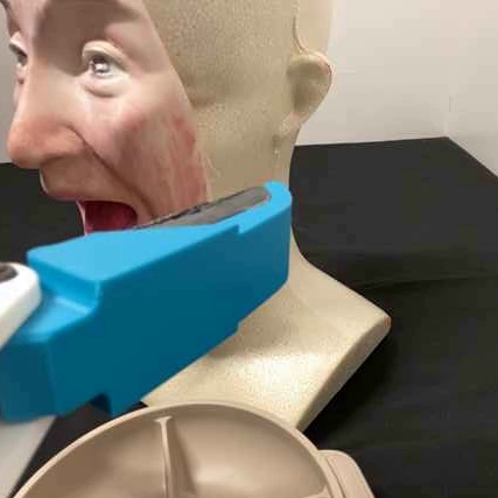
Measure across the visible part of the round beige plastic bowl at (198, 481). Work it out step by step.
Actual span ≈ 17.9 cm
Edges: (29, 481), (364, 481)
Apparent span = 364 - 29 = 335 px
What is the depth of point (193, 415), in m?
0.320
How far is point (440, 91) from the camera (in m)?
0.886
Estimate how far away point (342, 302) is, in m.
0.380
